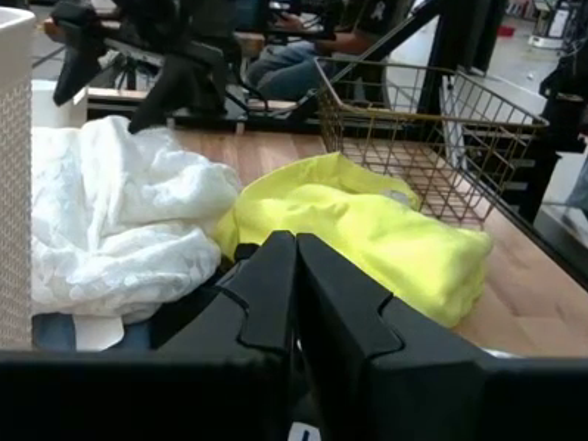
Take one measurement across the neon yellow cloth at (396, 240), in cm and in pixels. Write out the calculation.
True span ≈ 20.7 cm
Edges: (241, 192), (483, 268)
Span in pixels = √((483 - 241)² + (268 - 192)²) = 254 px
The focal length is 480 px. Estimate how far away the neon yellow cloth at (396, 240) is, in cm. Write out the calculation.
Depth = focal length · true span / span in pixels = 480 · 20.7 / 254 = 39.1 cm
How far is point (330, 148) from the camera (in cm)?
72.6
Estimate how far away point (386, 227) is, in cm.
37.8
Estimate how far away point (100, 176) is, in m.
0.398
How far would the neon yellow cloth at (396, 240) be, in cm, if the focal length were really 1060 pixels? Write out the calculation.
Depth = focal length · true span / span in pixels = 1060 · 20.7 / 254 = 86.4 cm
